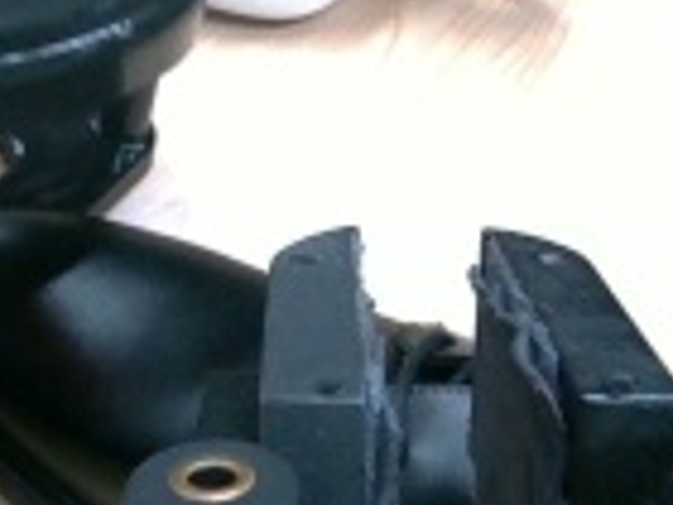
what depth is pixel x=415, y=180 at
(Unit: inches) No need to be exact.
15

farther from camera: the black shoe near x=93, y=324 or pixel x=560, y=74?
pixel x=560, y=74

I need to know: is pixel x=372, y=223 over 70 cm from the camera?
no

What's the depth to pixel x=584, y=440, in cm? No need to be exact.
7

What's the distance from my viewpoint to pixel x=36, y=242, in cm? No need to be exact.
26

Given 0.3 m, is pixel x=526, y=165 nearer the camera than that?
no

